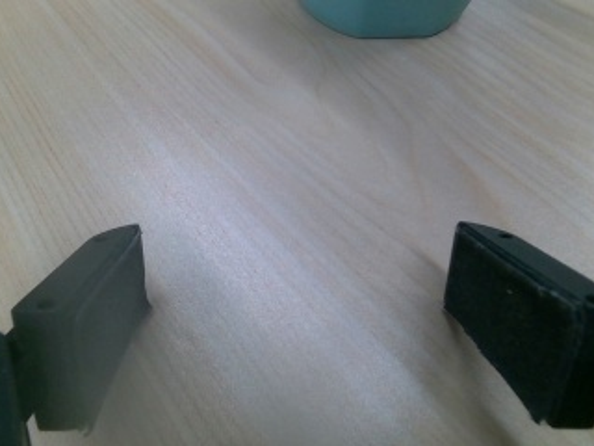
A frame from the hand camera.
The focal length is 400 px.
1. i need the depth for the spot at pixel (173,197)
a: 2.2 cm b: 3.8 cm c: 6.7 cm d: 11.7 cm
d
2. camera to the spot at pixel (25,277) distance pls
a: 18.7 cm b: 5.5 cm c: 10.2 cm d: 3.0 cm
c
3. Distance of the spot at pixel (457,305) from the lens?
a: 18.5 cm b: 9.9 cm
b
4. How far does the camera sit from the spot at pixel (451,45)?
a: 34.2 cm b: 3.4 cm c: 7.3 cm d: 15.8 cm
d
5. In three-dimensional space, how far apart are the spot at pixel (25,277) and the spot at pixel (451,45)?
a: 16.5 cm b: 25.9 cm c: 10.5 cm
a
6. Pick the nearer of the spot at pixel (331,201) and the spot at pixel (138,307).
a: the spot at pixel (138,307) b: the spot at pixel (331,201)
a
